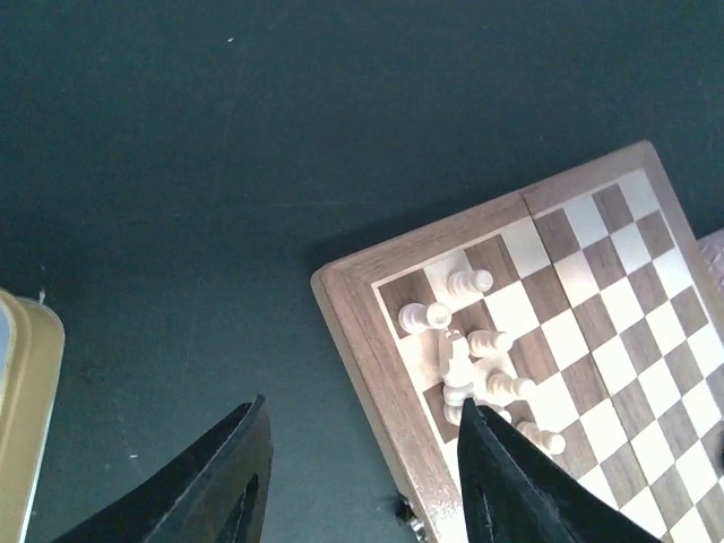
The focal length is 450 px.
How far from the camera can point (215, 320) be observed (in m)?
0.23

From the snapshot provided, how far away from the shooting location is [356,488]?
0.24 meters

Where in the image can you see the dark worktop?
(226, 171)

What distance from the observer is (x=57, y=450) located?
0.648 feet

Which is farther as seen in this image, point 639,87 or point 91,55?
point 639,87

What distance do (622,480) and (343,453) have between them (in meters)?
0.18

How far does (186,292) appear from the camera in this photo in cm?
22.8

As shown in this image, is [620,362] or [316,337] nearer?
[316,337]

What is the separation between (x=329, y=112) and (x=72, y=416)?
0.21 meters

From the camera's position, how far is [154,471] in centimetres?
20.9

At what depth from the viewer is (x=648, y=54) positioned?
1.300 ft

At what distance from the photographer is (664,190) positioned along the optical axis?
334mm

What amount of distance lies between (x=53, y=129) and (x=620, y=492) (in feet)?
1.24

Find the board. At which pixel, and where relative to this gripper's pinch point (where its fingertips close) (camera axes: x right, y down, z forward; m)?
[360,328], offset (-0.002, -0.005, 0.135)

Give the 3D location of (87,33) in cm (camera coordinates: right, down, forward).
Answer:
(-14.7, -12.8, 23.3)

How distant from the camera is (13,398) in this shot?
15.5cm

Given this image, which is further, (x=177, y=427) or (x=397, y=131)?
(x=397, y=131)

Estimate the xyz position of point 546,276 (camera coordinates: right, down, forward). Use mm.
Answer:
(115, 1, 278)

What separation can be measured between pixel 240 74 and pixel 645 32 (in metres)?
0.37
